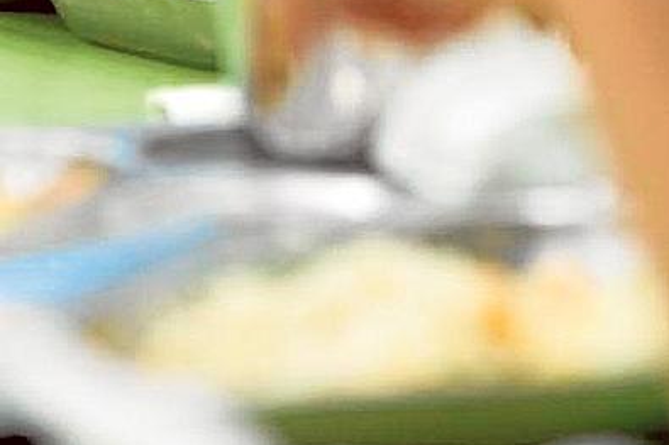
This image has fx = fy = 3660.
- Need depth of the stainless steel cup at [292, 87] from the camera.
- 1.31 metres
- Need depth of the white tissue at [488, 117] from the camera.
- 1.29 metres
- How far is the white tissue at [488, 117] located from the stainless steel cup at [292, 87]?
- 0.07 metres
